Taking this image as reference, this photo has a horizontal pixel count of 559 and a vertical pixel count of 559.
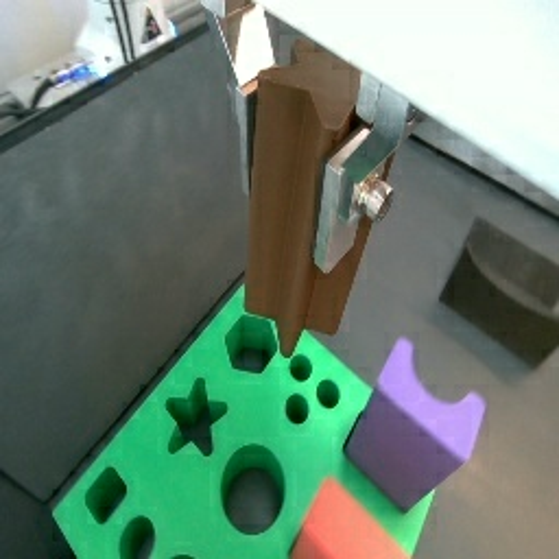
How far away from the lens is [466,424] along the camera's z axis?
20.3cm

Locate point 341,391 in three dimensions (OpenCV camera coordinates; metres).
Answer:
(0.064, 0.077, 0.319)

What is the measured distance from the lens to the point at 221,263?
42.2 centimetres

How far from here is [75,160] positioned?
12.83 inches

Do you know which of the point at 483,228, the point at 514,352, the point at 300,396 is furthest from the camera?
the point at 483,228

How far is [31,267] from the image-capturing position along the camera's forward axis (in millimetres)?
302

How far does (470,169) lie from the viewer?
0.562 meters

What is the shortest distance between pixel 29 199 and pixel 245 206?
231 millimetres

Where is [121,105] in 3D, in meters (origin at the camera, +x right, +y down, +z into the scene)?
(-0.157, -0.137, 0.352)

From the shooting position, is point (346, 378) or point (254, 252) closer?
point (254, 252)

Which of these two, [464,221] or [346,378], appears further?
[464,221]

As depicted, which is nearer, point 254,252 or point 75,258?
point 254,252

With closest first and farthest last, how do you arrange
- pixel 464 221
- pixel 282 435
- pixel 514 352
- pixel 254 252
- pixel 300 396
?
pixel 254 252 < pixel 282 435 < pixel 300 396 < pixel 514 352 < pixel 464 221

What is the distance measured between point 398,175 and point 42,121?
0.488m

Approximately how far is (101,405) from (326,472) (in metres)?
0.223

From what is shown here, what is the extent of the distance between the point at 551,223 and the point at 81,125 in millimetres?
635

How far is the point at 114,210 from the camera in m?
0.347

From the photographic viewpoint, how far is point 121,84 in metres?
0.352

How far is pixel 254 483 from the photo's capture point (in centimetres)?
32.1

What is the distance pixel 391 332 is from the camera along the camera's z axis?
41.2cm

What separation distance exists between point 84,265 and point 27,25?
63.1 centimetres

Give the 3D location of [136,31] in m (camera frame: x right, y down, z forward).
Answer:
(-0.204, -0.280, 0.506)

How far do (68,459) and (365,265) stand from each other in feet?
1.235
